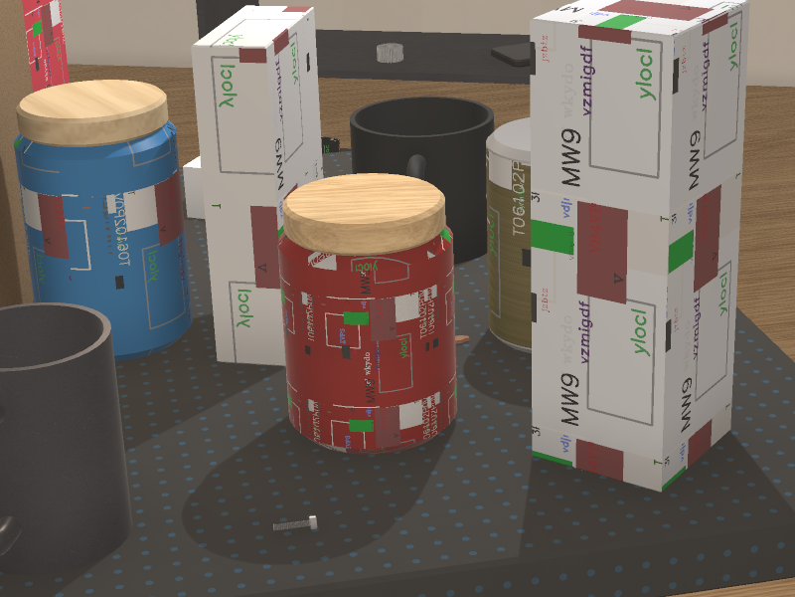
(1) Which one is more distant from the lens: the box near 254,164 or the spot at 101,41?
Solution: The spot at 101,41
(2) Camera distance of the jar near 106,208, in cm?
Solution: Approx. 85.1 cm
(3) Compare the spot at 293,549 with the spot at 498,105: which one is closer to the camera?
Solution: The spot at 293,549
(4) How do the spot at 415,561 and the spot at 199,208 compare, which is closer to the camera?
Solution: The spot at 415,561
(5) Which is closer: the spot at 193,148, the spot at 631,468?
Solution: The spot at 631,468
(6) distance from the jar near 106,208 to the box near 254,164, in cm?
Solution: Approx. 8.0 cm
